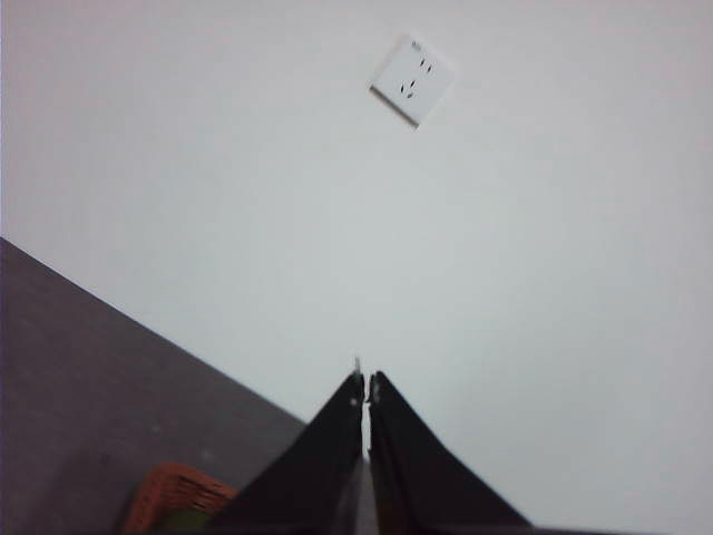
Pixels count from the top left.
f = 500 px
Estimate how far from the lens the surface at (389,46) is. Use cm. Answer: 70.1
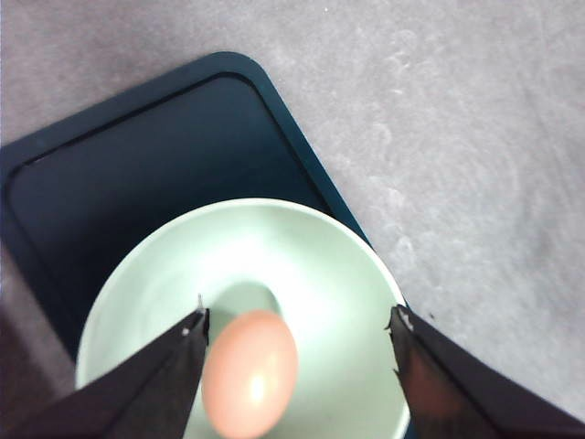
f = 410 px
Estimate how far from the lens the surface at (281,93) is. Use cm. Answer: 25.5
